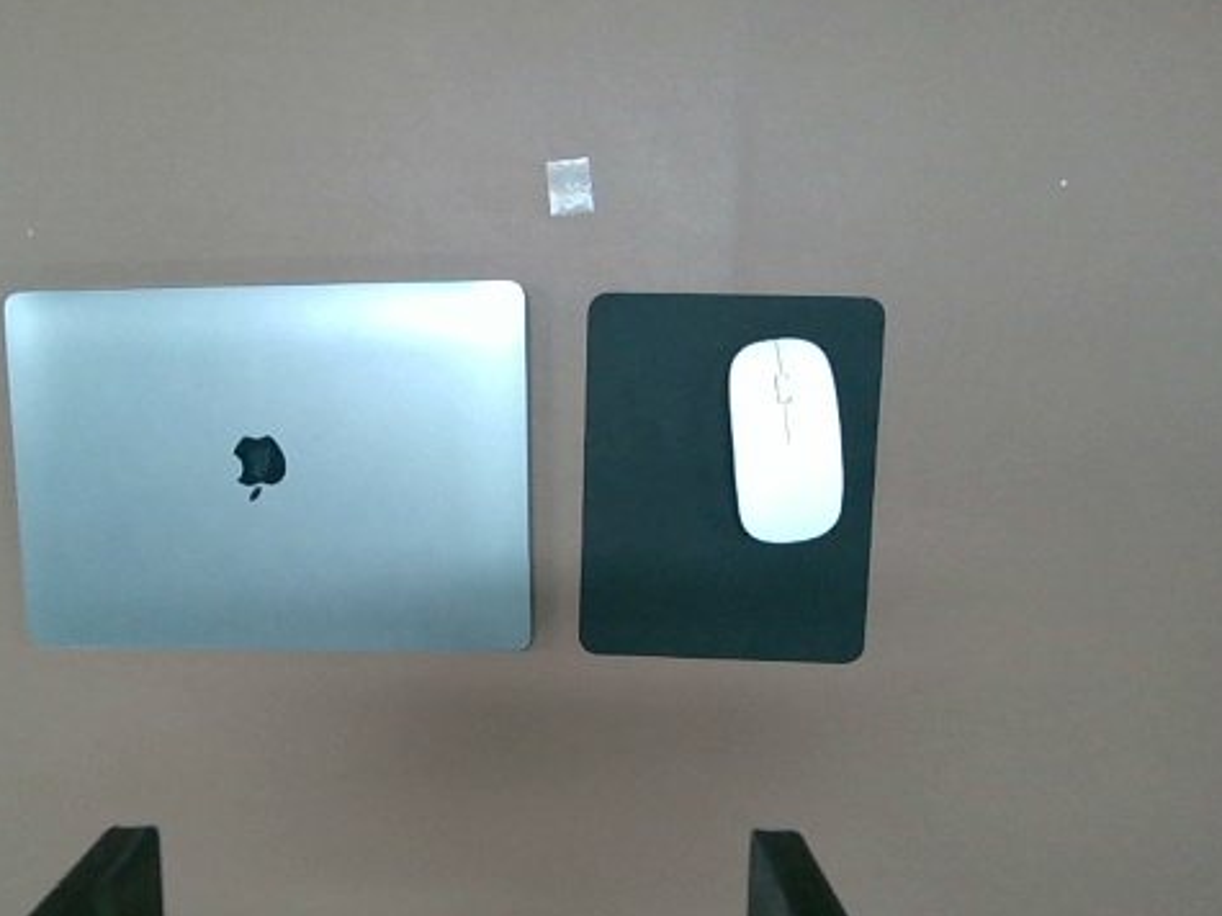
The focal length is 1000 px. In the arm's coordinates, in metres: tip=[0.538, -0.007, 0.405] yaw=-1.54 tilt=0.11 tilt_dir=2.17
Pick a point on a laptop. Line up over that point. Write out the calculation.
Laptop: at (268, 467)
Spot straight below the gripper: (566, 481)
Error right in the image ≈ -0.171 m
Error up in the image ≈ 0.011 m
Image right, in the arm's axes = (cos(yaw), sin(yaw)) = (cos(-1.54), sin(-1.54)) = (0.031, -1.000)
Image up, in the arm's axes = (-sin(yaw), cos(yaw)) = (1.000, 0.031)
Move = error right × image right + error up × image up = -0.171 × (0.031, -1.000) + 0.011 × (1.000, 0.031) = (0.006, 0.171) m
Goal = tip + move = (0.538, -0.007) + (0.006, 0.171) = (0.544, 0.164) m
Distance to move = √(0.006² + 0.171²) = 0.171 m
Lined up to begin with (within 0.02 m)? 0.171 ≥ 0.02, so no
